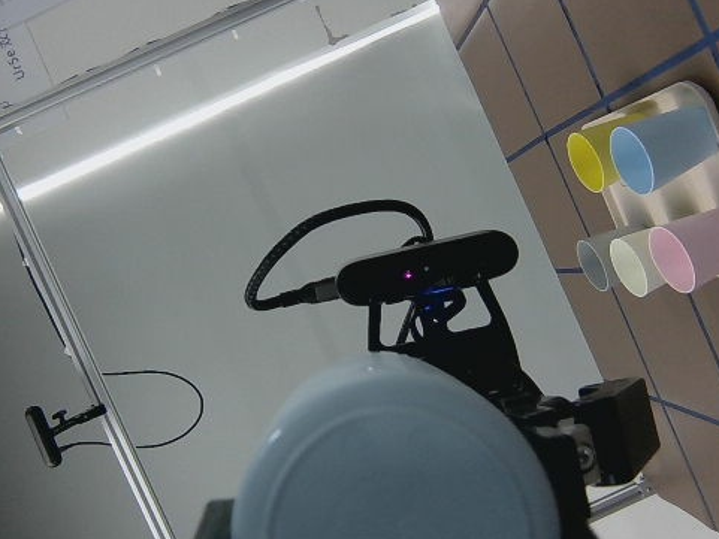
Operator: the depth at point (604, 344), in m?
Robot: 1.308 m
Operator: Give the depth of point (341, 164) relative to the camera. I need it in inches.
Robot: 87.4 in
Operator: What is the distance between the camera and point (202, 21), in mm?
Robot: 1324 mm
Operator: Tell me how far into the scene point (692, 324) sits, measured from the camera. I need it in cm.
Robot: 93.7 cm
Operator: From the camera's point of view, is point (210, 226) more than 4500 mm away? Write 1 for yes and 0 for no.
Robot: 0
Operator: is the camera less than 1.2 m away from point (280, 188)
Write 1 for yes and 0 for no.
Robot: 0
